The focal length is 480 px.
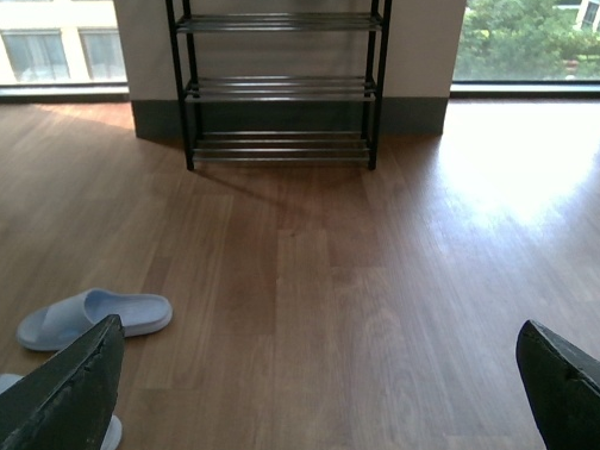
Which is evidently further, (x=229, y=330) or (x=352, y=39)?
(x=352, y=39)

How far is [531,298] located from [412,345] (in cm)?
25.5

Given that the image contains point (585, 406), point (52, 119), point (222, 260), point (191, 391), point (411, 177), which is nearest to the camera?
point (585, 406)

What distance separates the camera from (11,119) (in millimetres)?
1566

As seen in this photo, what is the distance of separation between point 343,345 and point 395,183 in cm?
55.4

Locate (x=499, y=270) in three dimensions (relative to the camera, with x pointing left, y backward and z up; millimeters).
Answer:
(-374, -902, -86)

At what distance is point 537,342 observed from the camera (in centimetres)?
9.4

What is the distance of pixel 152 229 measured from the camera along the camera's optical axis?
1009mm

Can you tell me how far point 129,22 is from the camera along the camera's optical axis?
48.76 inches

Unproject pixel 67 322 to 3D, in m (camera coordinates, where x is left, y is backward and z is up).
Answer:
(0.358, -0.713, -0.149)

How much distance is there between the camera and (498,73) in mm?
1754

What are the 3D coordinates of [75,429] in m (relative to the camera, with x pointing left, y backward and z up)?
(0.038, -0.078, -0.034)

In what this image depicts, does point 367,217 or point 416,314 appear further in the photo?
point 367,217

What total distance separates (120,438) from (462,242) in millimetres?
719

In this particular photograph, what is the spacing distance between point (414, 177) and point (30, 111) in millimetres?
1341

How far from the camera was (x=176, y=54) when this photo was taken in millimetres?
1184

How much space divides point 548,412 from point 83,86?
1.929 metres

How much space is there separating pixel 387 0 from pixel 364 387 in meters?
0.889

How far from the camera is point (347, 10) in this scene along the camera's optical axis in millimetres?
1204

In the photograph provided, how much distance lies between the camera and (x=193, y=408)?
0.654 meters

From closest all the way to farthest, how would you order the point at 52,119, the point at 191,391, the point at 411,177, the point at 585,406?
the point at 585,406 < the point at 191,391 < the point at 411,177 < the point at 52,119

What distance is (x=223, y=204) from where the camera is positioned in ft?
3.605

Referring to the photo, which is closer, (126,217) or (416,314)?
(416,314)
